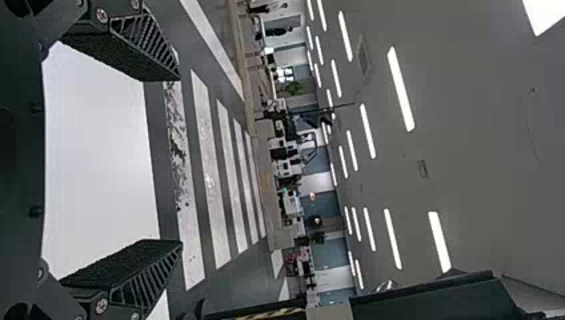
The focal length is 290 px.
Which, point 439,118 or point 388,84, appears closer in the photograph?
point 439,118

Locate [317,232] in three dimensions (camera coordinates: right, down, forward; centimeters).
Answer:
(135.9, 326.8, 1280.0)

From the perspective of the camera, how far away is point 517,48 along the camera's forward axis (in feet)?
6.613

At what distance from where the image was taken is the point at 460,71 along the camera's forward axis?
9.009ft

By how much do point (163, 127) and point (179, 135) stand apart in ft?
0.994

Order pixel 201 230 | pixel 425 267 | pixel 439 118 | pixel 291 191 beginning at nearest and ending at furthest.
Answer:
pixel 201 230
pixel 439 118
pixel 425 267
pixel 291 191

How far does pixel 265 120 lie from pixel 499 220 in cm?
520.6

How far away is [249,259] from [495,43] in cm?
394.3

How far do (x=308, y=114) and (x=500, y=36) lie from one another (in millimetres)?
4805

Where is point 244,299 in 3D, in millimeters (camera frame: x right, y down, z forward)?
(-553, 1831, 3752)

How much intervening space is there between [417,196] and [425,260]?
1056mm

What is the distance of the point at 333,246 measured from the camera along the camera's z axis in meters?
12.752

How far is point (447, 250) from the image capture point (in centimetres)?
371.0

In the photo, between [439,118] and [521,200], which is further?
[439,118]

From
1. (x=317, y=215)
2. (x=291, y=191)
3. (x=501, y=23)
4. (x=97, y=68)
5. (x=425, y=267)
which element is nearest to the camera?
(x=97, y=68)

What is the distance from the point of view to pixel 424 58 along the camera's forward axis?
3.393m

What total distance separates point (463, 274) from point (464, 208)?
6.163ft

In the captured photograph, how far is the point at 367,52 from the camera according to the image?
5.564 meters

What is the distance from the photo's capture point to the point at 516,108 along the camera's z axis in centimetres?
213.8

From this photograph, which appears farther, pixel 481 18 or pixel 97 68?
pixel 481 18

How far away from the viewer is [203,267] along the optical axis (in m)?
2.647

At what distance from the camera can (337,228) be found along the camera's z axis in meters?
12.650

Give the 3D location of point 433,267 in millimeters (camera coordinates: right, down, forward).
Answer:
(2168, 1606, 4251)
